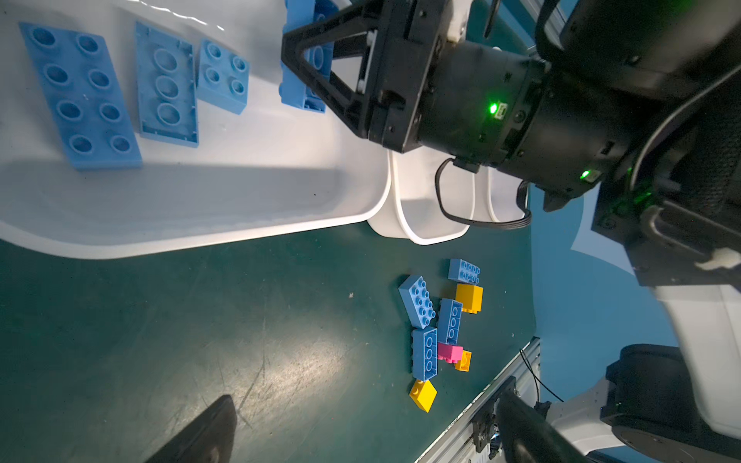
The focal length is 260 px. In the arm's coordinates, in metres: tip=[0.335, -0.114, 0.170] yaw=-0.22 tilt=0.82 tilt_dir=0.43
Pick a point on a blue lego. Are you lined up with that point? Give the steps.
Blue lego: at (70, 58)
Going straight down, the gripper lands at: (235, 314)
Error right in the image ≈ -0.087 m
Error up in the image ≈ 0.147 m
Image right, in the arm's axes = (cos(yaw), sin(yaw)) = (cos(-0.22), sin(-0.22)) = (0.976, -0.218)
Image up, in the arm's axes = (-sin(yaw), cos(yaw)) = (0.218, 0.976)
Move = error right * image right + error up * image up = -0.087 * (0.976, -0.218) + 0.147 * (0.218, 0.976) = (-0.053, 0.162) m
Target = tip + move = (0.335, -0.114) + (-0.053, 0.162) = (0.282, 0.048) m
Length of the move = sqrt((-0.053)^2 + 0.162^2) = 0.170 m
Lined up (within 0.02 m)? 0.170 >= 0.02, so no
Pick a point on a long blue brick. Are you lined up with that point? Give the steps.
Long blue brick: at (423, 336)
Going straight down, the gripper lands at: (235, 314)
Error right in the image ≈ 0.226 m
Error up in the image ≈ -0.059 m
Image right, in the arm's axes = (cos(yaw), sin(yaw)) = (cos(-0.22), sin(-0.22)) = (0.976, -0.218)
Image up, in the arm's axes = (-sin(yaw), cos(yaw)) = (0.218, 0.976)
Move = error right * image right + error up * image up = 0.226 * (0.976, -0.218) + (-0.059) * (0.218, 0.976) = (0.208, -0.107) m
Target = tip + move = (0.335, -0.114) + (0.208, -0.107) = (0.543, -0.221) m
Length of the move = sqrt(0.208^2 + (-0.107)^2) = 0.234 m
Lined up (within 0.02 m)? 0.234 >= 0.02, so no
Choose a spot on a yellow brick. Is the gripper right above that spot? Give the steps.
Yellow brick: at (423, 392)
Going straight down, the gripper lands at: (235, 314)
Error right in the image ≈ 0.241 m
Error up in the image ≈ -0.139 m
Image right, in the arm's axes = (cos(yaw), sin(yaw)) = (cos(-0.22), sin(-0.22)) = (0.976, -0.218)
Image up, in the arm's axes = (-sin(yaw), cos(yaw)) = (0.218, 0.976)
Move = error right * image right + error up * image up = 0.241 * (0.976, -0.218) + (-0.139) * (0.218, 0.976) = (0.205, -0.188) m
Target = tip + move = (0.335, -0.114) + (0.205, -0.188) = (0.540, -0.302) m
Length of the move = sqrt(0.205^2 + (-0.188)^2) = 0.278 m
Lined up (within 0.02 m)? 0.278 >= 0.02, so no
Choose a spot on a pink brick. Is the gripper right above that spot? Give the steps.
Pink brick: at (449, 352)
Going straight down, the gripper lands at: (235, 314)
Error right in the image ≈ 0.291 m
Error up in the image ≈ -0.096 m
Image right, in the arm's axes = (cos(yaw), sin(yaw)) = (cos(-0.22), sin(-0.22)) = (0.976, -0.218)
Image up, in the arm's axes = (-sin(yaw), cos(yaw)) = (0.218, 0.976)
Move = error right * image right + error up * image up = 0.291 * (0.976, -0.218) + (-0.096) * (0.218, 0.976) = (0.263, -0.157) m
Target = tip + move = (0.335, -0.114) + (0.263, -0.157) = (0.598, -0.271) m
Length of the move = sqrt(0.263^2 + (-0.157)^2) = 0.306 m
Lined up (within 0.02 m)? 0.306 >= 0.02, so no
